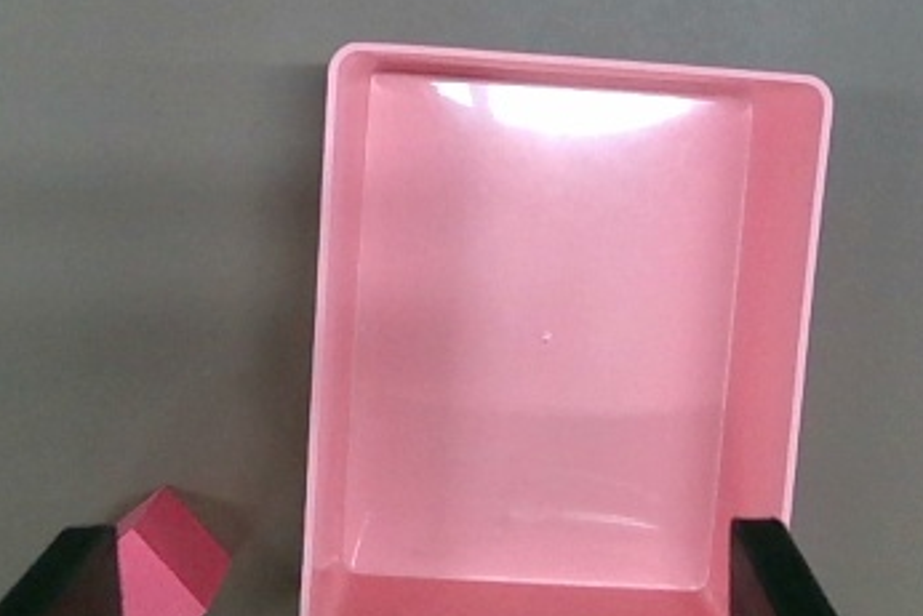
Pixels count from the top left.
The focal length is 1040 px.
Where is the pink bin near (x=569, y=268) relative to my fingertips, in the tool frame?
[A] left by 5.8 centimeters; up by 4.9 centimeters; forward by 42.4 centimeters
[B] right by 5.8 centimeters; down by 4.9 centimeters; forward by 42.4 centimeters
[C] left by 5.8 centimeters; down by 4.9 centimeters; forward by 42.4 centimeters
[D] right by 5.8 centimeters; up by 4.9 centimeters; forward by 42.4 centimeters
B
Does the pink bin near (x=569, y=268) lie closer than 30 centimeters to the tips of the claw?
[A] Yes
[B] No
B
